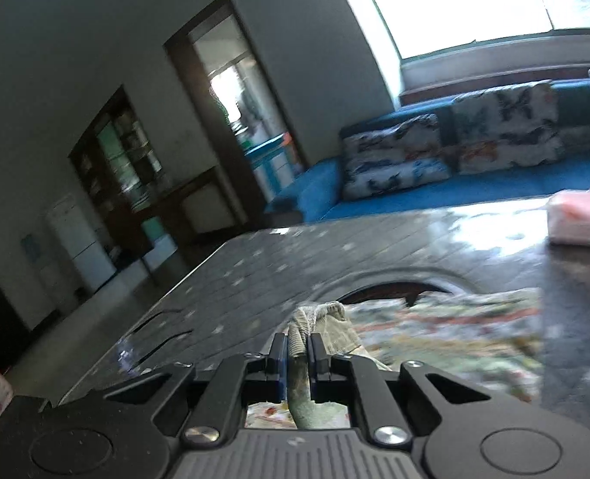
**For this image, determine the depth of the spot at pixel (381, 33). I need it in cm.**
The estimated depth of the spot at pixel (381, 33) from the camera is 204.1 centimeters.

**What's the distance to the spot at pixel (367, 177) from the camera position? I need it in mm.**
In camera coordinates, the spot at pixel (367, 177) has a depth of 1764 millimeters.

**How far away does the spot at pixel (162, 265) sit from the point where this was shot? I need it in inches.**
The depth of the spot at pixel (162, 265) is 144.4 inches.

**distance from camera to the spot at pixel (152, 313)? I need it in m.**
The spot at pixel (152, 313) lies at roughly 0.692 meters from the camera.

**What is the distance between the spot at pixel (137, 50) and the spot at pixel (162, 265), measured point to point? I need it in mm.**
Going straight from the spot at pixel (137, 50) to the spot at pixel (162, 265) covers 2500 millimeters.

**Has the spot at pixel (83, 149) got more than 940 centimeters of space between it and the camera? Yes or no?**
no

